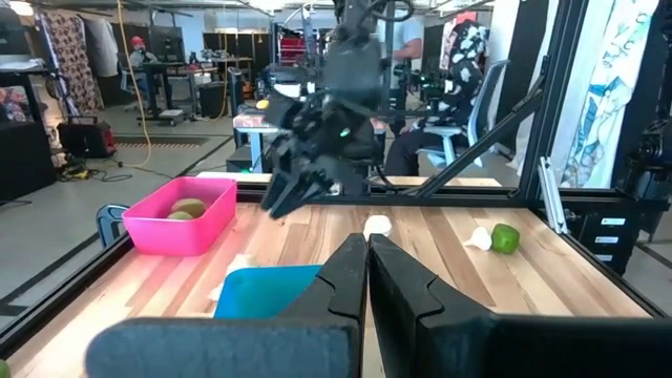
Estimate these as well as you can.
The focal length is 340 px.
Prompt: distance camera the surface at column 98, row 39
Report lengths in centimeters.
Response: That's 430.8 centimeters.

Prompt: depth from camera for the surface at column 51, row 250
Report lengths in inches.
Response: Roughly 86.5 inches.

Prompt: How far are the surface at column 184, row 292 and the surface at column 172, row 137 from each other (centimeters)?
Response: approx 499.9 centimeters

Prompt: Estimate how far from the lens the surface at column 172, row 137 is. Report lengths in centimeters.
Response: Roughly 485.7 centimeters from the viewpoint.

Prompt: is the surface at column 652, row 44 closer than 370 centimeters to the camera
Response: yes

